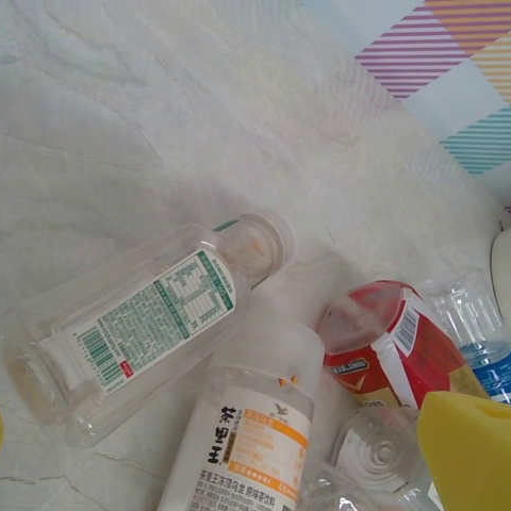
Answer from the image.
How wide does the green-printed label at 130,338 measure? 2.7 centimetres
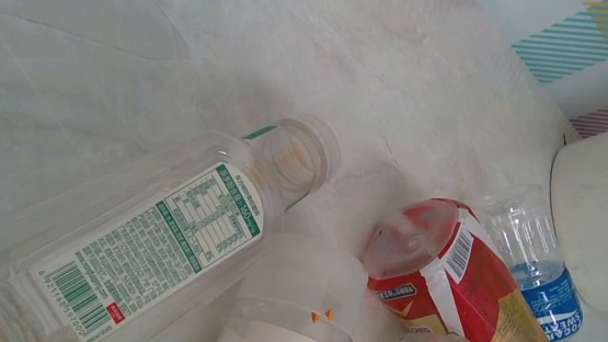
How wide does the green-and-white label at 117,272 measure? 2.8 centimetres
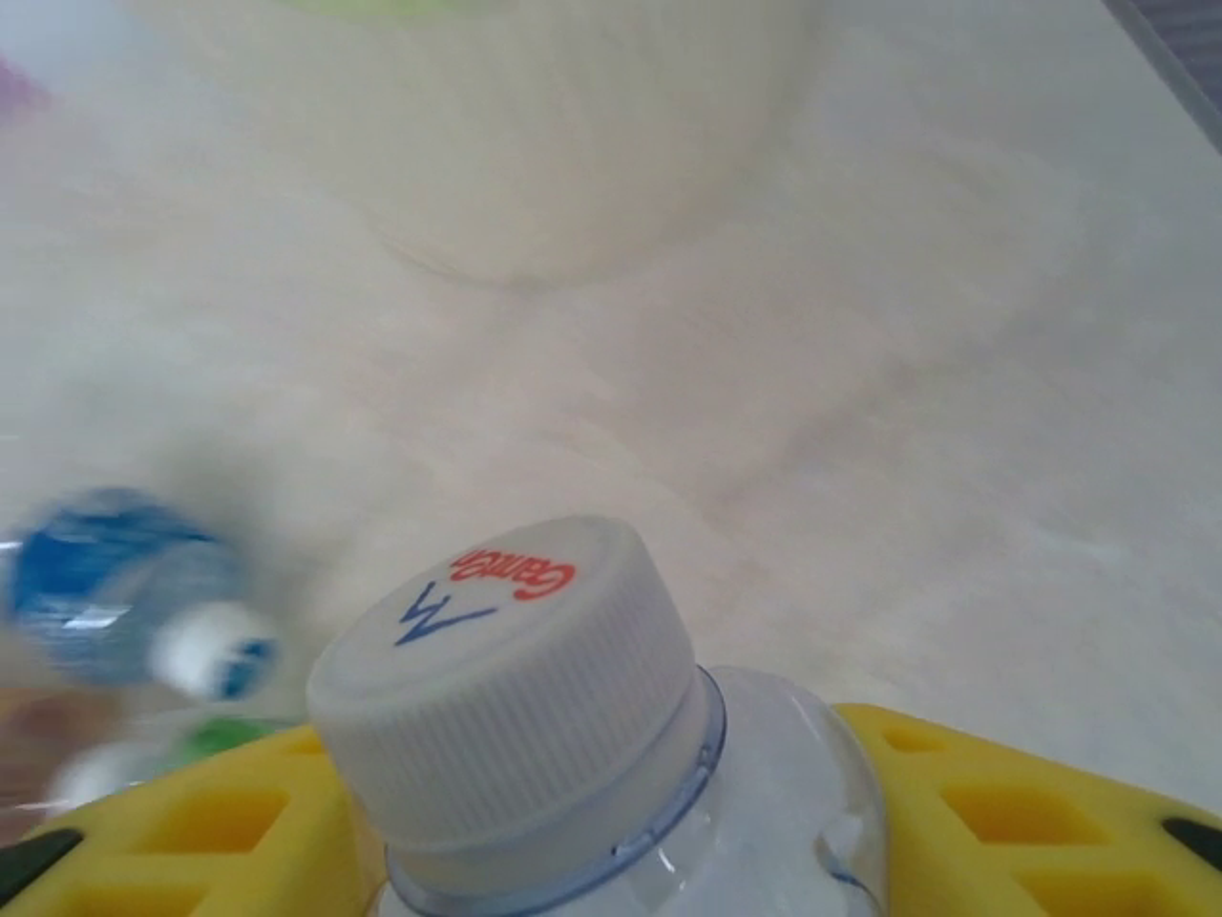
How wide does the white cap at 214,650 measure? 3.8 centimetres
